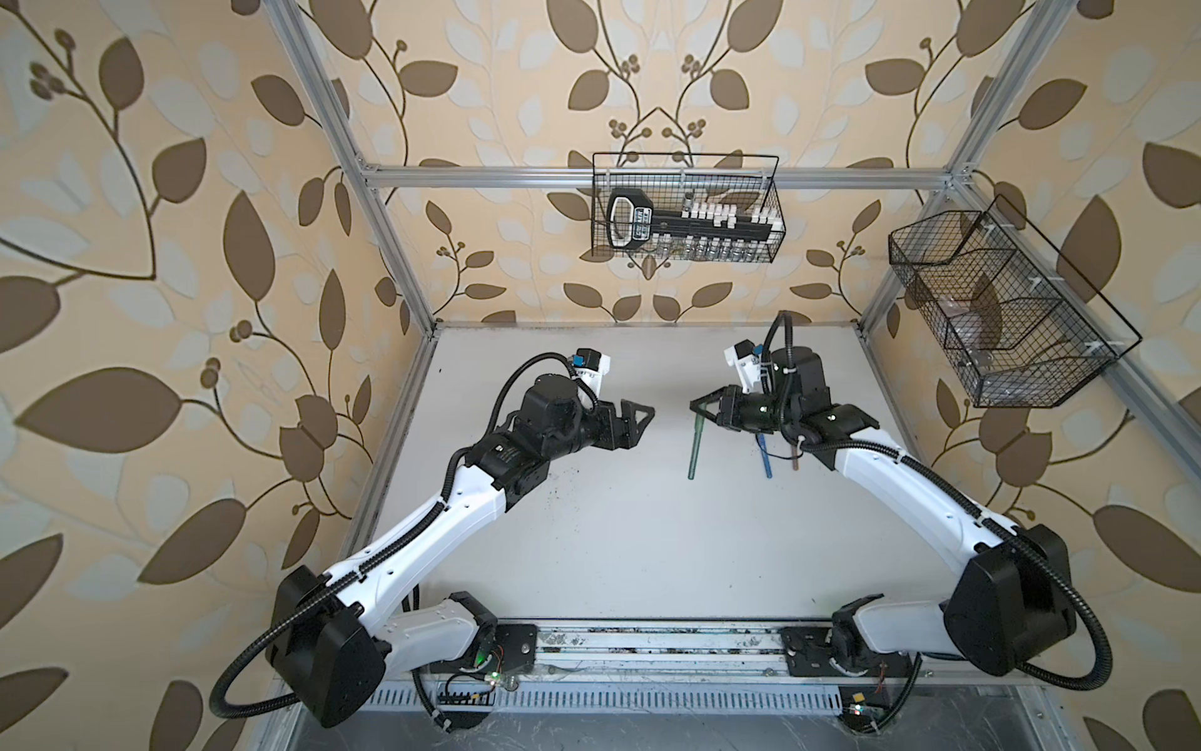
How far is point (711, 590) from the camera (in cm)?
82.2
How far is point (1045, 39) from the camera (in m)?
0.736
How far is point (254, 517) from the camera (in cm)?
68.2
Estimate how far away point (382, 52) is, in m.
0.788
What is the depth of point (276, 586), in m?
0.411
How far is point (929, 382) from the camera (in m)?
1.020
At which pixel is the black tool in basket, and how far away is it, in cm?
(633, 221), 84.7 cm
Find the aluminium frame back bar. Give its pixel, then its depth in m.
(373, 177), 0.930 m
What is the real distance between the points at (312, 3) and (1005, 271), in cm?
121.8
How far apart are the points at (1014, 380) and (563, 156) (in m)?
0.840
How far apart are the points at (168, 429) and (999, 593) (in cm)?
90.6
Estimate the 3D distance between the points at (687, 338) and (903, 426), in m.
0.548
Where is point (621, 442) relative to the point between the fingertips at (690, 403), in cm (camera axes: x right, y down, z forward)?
-12.2, 4.7, -13.5
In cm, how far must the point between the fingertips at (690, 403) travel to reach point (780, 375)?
20.0
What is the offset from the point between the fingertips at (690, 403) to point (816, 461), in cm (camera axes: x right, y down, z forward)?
13.7, 6.4, -19.4
